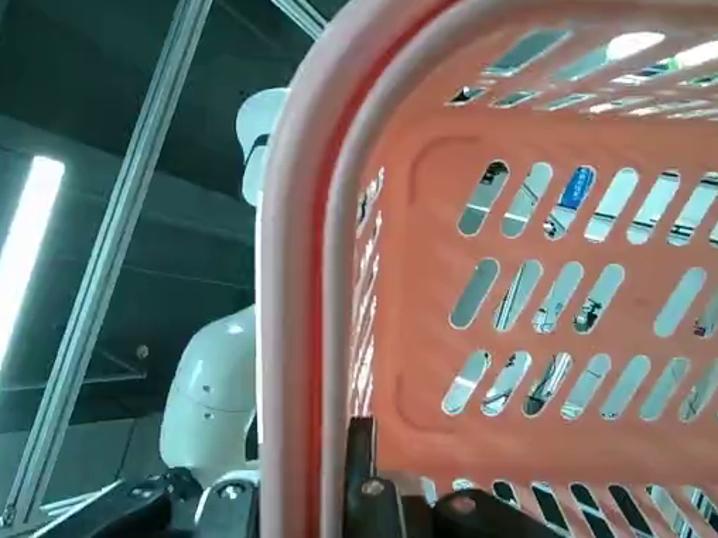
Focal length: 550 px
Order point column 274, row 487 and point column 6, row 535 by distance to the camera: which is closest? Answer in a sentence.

Pretty sure it's point column 274, row 487.

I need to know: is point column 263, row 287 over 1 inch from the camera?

yes

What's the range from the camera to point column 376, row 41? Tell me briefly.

Close to 3.1 inches.

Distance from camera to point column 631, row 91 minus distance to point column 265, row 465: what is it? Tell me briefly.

by 3.4 inches

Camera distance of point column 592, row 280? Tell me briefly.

9.4 inches.

